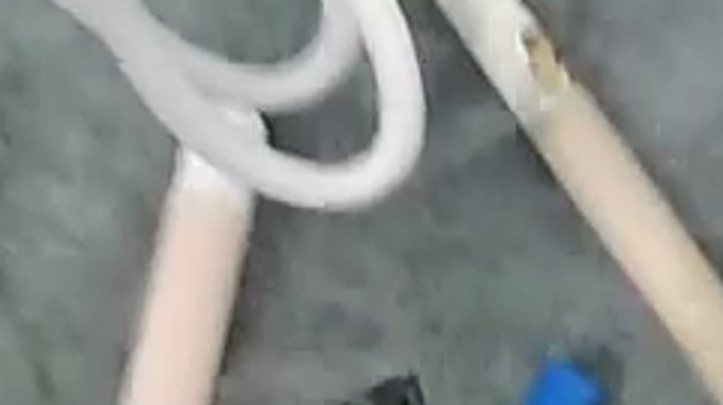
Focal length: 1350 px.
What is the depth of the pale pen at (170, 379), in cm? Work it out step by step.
Physical span ~ 1.3 cm
Edges: (127, 366), (213, 393)
Apparent span = sqrt((213 - 127)**2 + (393 - 366)**2) = 90 px
Distance = focal length * physical span / apparent span = 1350 * 1.3 / 90 = 19.5 cm
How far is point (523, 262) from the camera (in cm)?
20.7
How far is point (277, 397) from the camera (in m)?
0.206
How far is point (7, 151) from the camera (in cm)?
21.8
